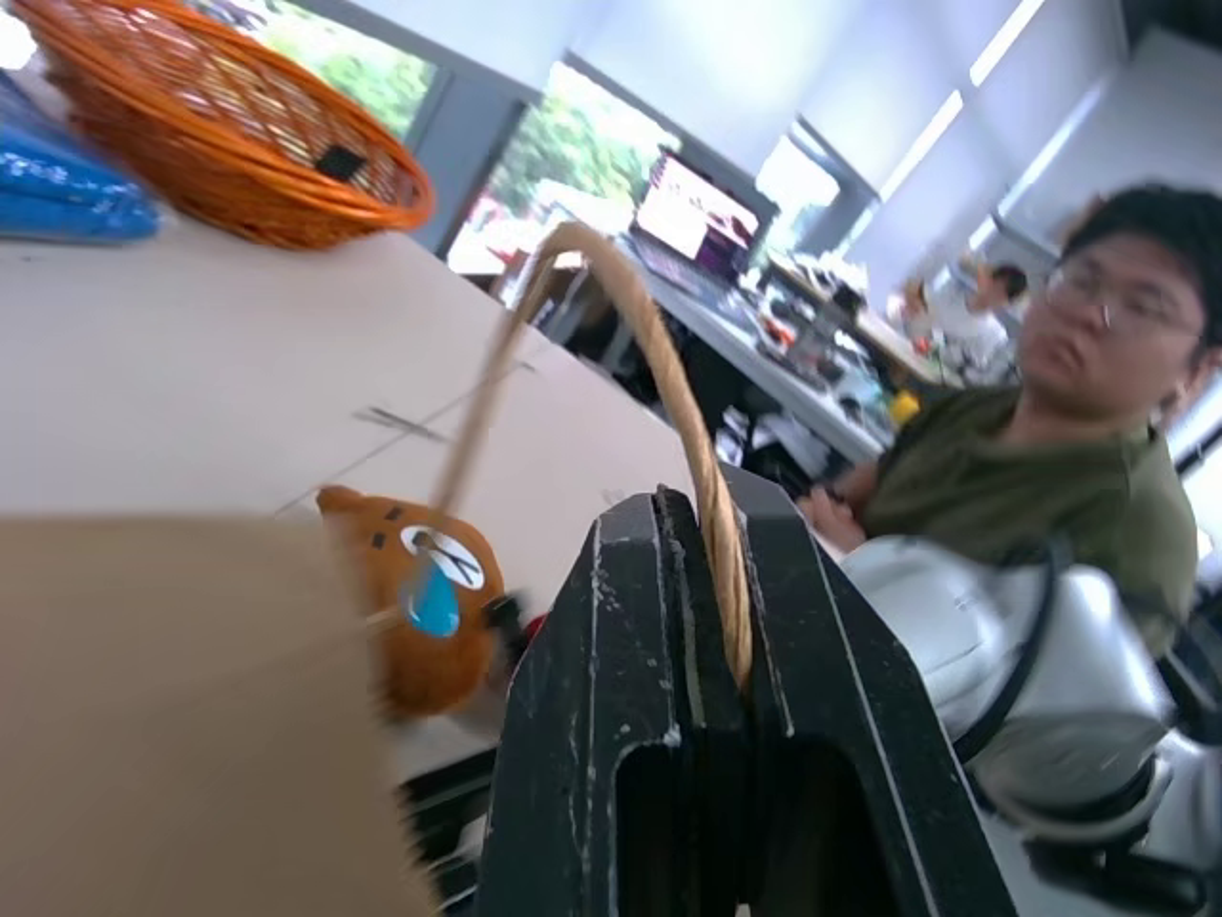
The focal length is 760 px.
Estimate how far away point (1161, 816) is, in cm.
28.0
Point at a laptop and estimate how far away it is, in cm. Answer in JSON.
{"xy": [694, 234], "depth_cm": 159.9}
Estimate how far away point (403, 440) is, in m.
0.431
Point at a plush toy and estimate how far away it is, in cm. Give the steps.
Location: (447, 612)
Edge pixels: (398, 500), (466, 697)
Size in the image = √((466 - 398)² + (697 - 500)²) = 208 px
True size ≈ 8.3 cm
Distance from the camera = focal length · true size / size in the image = 760 · 8.3 / 208 = 30.3 cm
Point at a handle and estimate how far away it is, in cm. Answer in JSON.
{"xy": [608, 266], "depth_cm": 8.2}
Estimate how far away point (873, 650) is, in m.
0.063
